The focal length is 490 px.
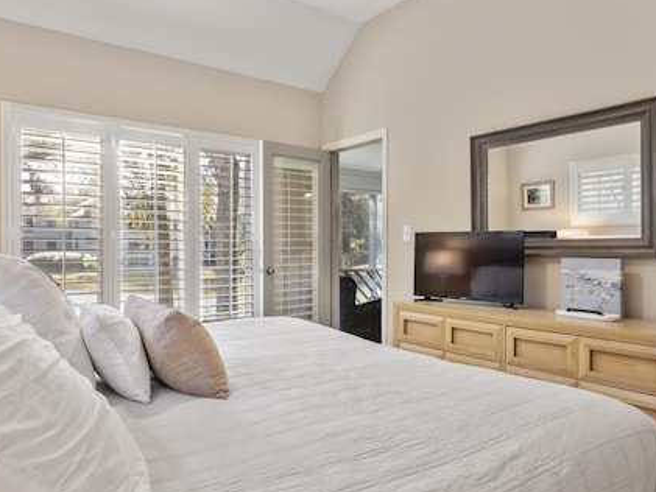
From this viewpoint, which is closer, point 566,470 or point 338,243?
point 566,470

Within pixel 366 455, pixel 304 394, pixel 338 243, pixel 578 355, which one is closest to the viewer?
pixel 366 455

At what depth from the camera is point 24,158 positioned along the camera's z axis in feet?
10.8

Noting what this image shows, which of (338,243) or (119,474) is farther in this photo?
(338,243)

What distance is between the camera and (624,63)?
270cm

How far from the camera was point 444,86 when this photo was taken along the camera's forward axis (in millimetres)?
3704

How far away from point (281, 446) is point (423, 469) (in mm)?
329

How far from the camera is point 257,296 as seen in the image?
4.37 m

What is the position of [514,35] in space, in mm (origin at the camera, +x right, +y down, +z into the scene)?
(1239, -1399, 3243)

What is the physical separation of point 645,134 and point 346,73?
8.95 ft

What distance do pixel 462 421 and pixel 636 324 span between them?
166cm

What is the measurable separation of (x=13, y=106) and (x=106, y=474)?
3219mm

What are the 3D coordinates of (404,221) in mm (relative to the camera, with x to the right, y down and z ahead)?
(631, -199, 4043)

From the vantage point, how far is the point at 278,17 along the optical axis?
4.05 m

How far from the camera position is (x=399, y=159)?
13.4ft

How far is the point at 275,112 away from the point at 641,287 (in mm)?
3281

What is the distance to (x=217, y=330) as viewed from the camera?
2491 mm

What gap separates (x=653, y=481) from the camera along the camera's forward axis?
4.28ft

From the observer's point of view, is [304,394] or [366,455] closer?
[366,455]

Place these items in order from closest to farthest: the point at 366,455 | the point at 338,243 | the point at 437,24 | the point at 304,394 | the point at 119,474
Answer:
the point at 119,474 → the point at 366,455 → the point at 304,394 → the point at 437,24 → the point at 338,243

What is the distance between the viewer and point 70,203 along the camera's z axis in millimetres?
3422

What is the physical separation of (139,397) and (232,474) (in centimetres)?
59

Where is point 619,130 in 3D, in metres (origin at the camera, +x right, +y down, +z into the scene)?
(1.63, -0.65, 2.73)
